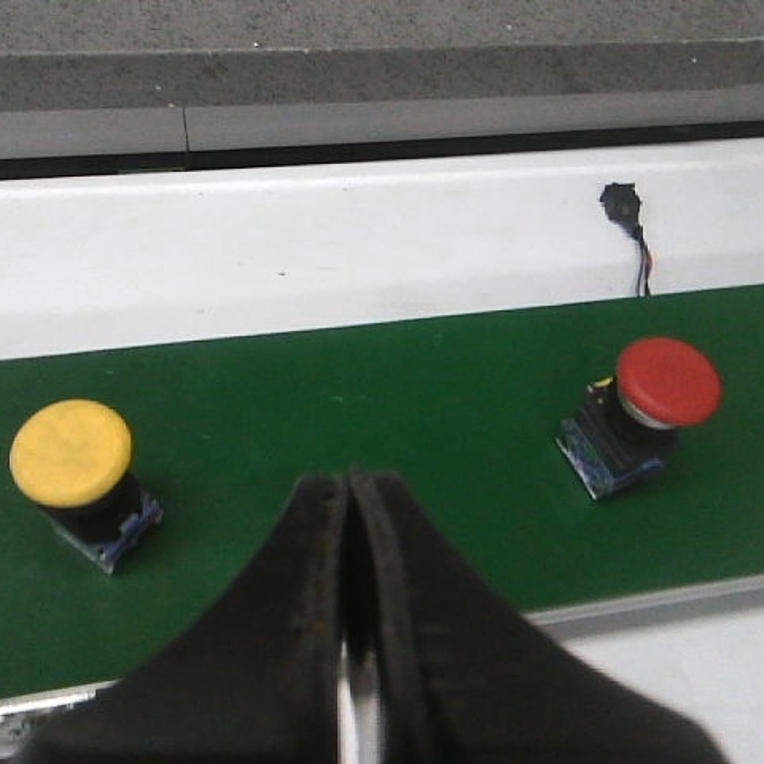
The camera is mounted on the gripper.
Looking at the red button @ (669, 381), how wide is it (millimeters)? Format: JSON

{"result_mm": 37}

The yellow button @ (72, 449) — how wide is it in reality (millimeters)? Format: JSON

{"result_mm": 38}

